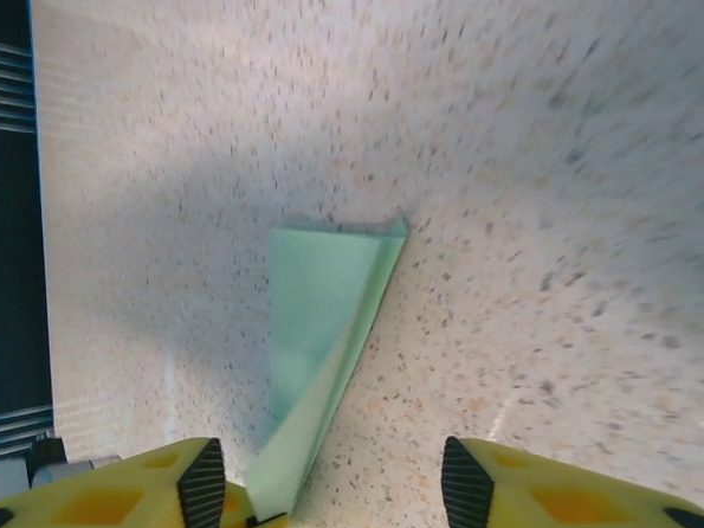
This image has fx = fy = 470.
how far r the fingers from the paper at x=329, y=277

123mm.

